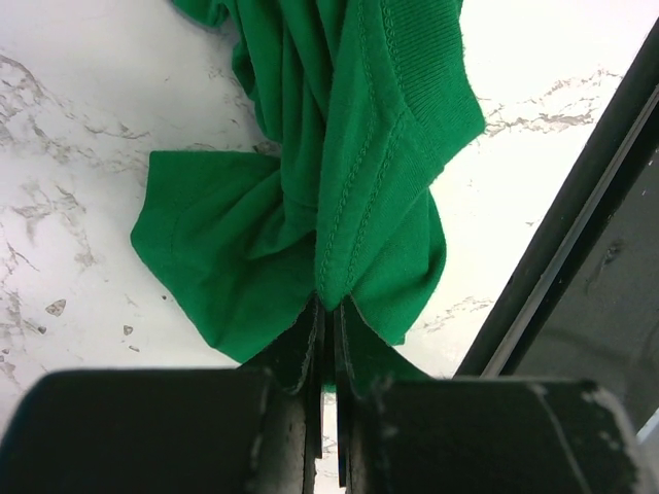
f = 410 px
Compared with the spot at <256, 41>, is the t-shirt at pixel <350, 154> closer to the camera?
Yes.

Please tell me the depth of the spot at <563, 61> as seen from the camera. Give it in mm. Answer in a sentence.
Along the camera's viewing axis, the spot at <563, 61> is 176 mm out.

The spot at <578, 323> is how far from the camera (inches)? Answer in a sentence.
The estimated depth of the spot at <578, 323> from the camera is 9.2 in.

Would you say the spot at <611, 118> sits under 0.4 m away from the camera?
Yes.

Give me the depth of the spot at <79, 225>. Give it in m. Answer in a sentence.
From the viewpoint of this photo, the spot at <79, 225> is 0.179 m away.

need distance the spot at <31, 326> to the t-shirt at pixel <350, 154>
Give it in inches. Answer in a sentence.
The Euclidean distance from the spot at <31, 326> to the t-shirt at pixel <350, 154> measures 7.2 in.

